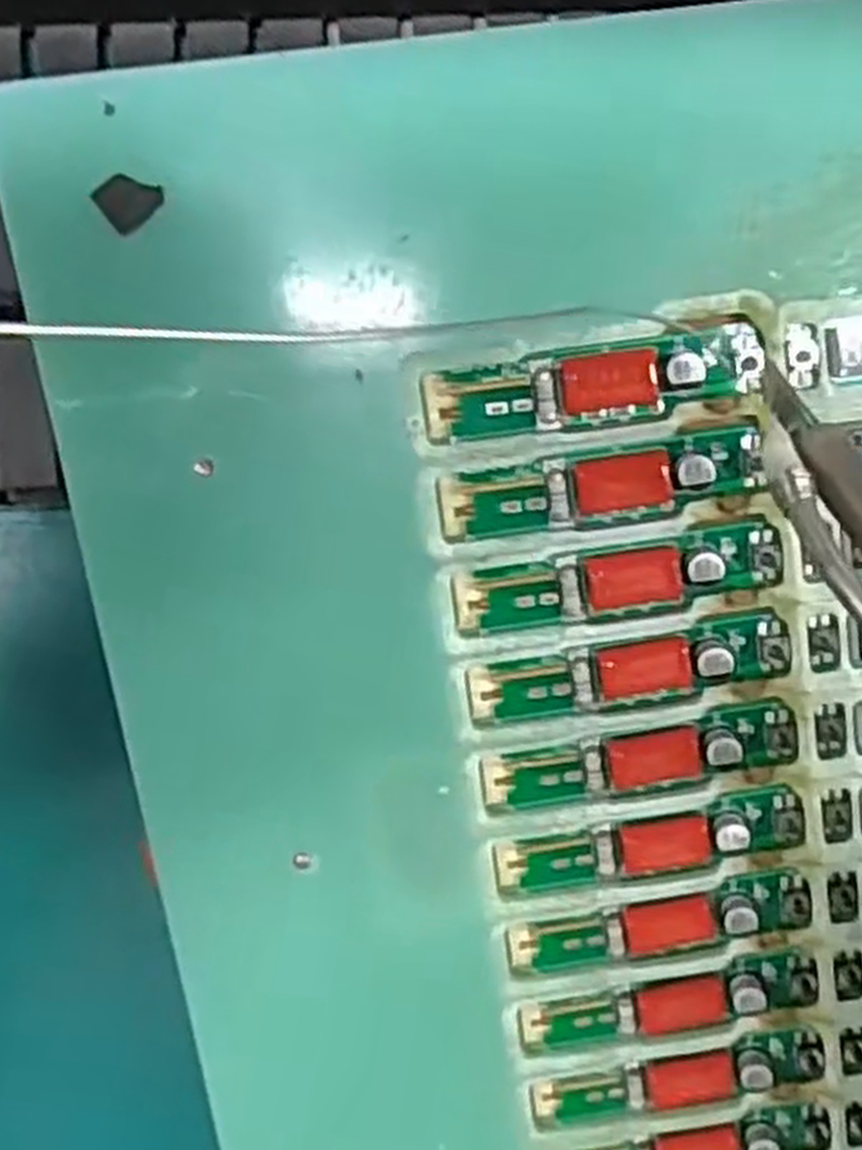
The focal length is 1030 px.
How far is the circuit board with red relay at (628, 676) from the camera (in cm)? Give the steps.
Edges: (468, 705), (789, 640)
True span ≈ 5.8 cm
Span in the image = sqrt((789 - 468)^2 + (705 - 640)^2) = 328 px
Depth = focal length * true span / span in the image = 1030 * 5.8 / 328 = 18.2 cm
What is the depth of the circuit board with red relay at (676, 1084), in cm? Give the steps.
Edges: (529, 1113), (825, 1049)
True span ≈ 5.9 cm
Span in the image = sqrt((825 - 529)^2 + (1113 - 1049)^2) = 303 px
Depth = focal length * true span / span in the image = 1030 * 5.9 / 303 = 20.1 cm
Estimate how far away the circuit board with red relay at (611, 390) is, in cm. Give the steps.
Edges: (421, 413), (763, 359)
True span ≈ 5.8 cm
Span in the image = sqrt((763 - 421)^2 + (413 - 359)^2) = 346 px
Depth = focal length * true span / span in the image = 1030 * 5.8 / 346 = 17.3 cm
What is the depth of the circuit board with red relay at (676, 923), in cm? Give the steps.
Edges: (506, 958), (810, 894)
True span ≈ 5.8 cm
Span in the image = sqrt((810 - 506)^2 + (958 - 894)^2) = 311 px
Depth = focal length * true span / span in the image = 1030 * 5.8 / 311 = 19.2 cm
